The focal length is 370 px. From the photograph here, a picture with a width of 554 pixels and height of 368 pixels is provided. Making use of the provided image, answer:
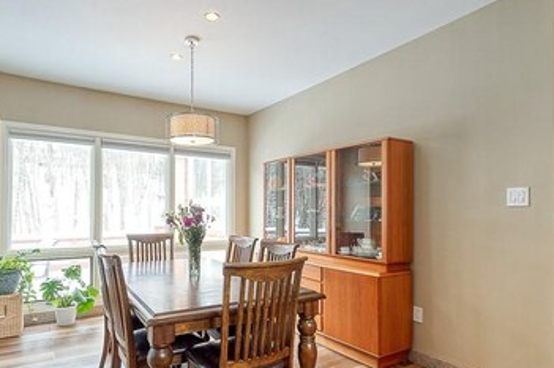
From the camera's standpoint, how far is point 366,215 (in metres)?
3.39

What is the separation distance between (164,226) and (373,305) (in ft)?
9.54

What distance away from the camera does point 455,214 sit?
292 cm

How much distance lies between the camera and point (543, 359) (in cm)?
241

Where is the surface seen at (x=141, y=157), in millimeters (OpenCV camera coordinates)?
(-1796, -338, 4648)

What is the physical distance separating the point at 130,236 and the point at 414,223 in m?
2.57

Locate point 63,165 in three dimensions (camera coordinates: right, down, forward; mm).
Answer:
(-2518, -214, 4103)

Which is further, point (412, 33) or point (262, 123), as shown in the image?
point (262, 123)

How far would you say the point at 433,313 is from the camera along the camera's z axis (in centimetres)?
300

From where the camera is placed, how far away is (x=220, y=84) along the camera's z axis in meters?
4.24

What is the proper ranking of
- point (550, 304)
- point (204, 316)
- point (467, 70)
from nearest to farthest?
point (204, 316) → point (550, 304) → point (467, 70)

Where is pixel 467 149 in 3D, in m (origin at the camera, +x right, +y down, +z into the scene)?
(1.37, -0.25, 2.86)

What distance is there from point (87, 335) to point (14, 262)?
103 centimetres

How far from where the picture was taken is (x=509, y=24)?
104 inches

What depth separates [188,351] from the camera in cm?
209

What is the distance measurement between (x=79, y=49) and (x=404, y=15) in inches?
108

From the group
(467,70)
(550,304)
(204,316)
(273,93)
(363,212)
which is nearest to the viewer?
(204,316)

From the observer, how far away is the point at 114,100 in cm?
442

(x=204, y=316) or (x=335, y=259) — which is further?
(x=335, y=259)

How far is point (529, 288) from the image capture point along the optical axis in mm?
2487

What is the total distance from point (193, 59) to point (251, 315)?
256 centimetres

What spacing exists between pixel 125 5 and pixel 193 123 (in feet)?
3.06

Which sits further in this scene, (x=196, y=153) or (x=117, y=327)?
(x=196, y=153)
